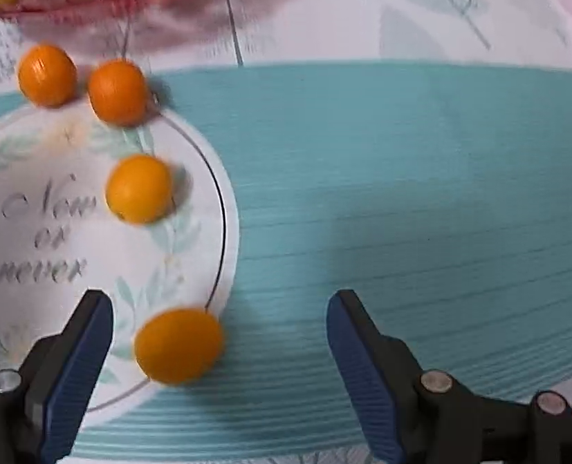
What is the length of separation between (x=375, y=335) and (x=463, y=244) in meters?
0.14

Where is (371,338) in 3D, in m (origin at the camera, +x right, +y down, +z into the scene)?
(0.020, 0.024, 0.093)

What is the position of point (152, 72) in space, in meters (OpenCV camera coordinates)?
(-0.087, -0.105, 0.254)

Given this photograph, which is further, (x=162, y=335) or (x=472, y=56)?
(x=472, y=56)

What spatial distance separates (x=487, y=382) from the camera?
0.18m

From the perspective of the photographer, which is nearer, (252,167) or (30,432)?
(30,432)

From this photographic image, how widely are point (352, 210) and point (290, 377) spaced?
0.09 meters

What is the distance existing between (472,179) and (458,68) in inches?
4.00

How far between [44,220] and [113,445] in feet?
0.40

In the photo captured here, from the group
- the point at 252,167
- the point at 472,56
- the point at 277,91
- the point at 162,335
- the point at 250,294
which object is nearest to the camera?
the point at 162,335

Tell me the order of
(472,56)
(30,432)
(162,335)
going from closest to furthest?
1. (30,432)
2. (162,335)
3. (472,56)

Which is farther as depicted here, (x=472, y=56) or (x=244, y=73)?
(x=472, y=56)

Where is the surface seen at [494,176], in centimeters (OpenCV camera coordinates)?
(13.1, -3.1, 23.8)

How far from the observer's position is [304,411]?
6.80 inches

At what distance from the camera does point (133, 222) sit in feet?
0.63

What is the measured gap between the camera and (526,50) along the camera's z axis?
0.31 metres

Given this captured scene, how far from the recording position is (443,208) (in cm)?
22.5

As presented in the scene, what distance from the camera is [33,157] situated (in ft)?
0.71

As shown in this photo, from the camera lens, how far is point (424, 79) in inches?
10.67

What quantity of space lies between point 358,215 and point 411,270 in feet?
0.13

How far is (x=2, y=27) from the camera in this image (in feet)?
0.90

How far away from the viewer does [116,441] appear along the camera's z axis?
0.16 meters

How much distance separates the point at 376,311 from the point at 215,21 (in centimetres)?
23.2
